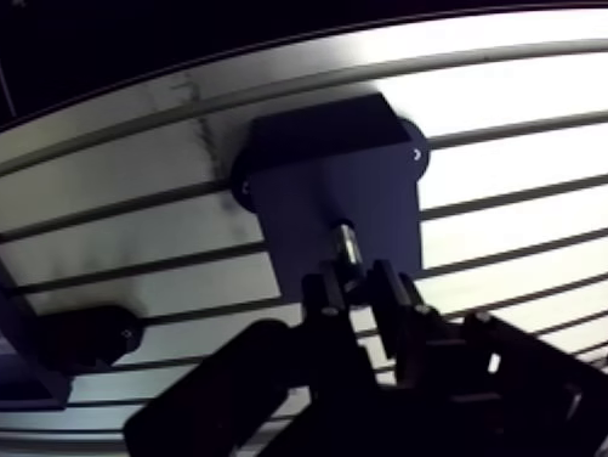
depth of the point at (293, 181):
20 centimetres
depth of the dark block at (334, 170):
20 centimetres
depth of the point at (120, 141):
26 centimetres
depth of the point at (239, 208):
29 centimetres
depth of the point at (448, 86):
25 centimetres
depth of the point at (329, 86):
25 centimetres
